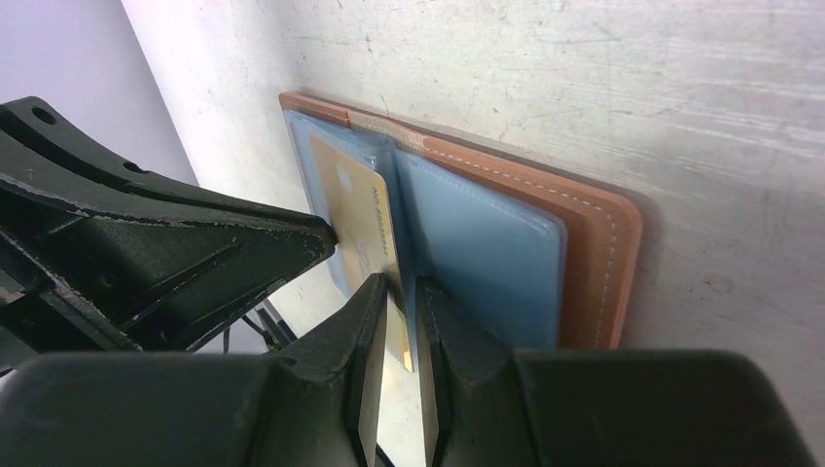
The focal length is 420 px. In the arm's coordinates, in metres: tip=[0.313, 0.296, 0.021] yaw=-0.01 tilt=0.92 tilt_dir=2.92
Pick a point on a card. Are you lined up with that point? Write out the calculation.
Card: pixel (353, 185)
Where the gripper would land if it went straight down: (400, 284)
Offset right in the picture ≈ -0.021 m
Offset up in the picture ≈ 0.032 m
Picture right, in the arm's axes = (cos(yaw), sin(yaw)) = (cos(-0.01), sin(-0.01)) = (1.000, -0.010)
Picture up, in the arm's axes = (-sin(yaw), cos(yaw)) = (0.010, 1.000)
Move = offset right × picture right + offset up × picture up = -0.021 × (1.000, -0.010) + 0.032 × (0.010, 1.000) = (-0.021, 0.032) m
Goal = tip + move = (0.313, 0.296) + (-0.021, 0.032) = (0.292, 0.328) m
Length of the move = √((-0.021)² + 0.032²) = 0.038 m
Lined up (within 0.02 m)? 0.038 ≥ 0.02, so no
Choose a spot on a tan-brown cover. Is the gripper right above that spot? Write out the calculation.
Tan-brown cover: pixel (599, 214)
Where the gripper would land if it went straight down: (400, 284)
Offset right in the picture ≈ 0.054 m
Offset up in the picture ≈ 0.062 m
Picture right, in the arm's axes = (cos(yaw), sin(yaw)) = (cos(-0.01), sin(-0.01)) = (1.000, -0.010)
Picture up, in the arm's axes = (-sin(yaw), cos(yaw)) = (0.010, 1.000)
Move = offset right × picture right + offset up × picture up = 0.054 × (1.000, -0.010) + 0.062 × (0.010, 1.000) = (0.055, 0.061) m
Goal = tip + move = (0.313, 0.296) + (0.055, 0.061) = (0.368, 0.357) m
Length of the move = √(0.055² + 0.061²) = 0.082 m
Lined up (within 0.02 m)? 0.082 ≥ 0.02, so no
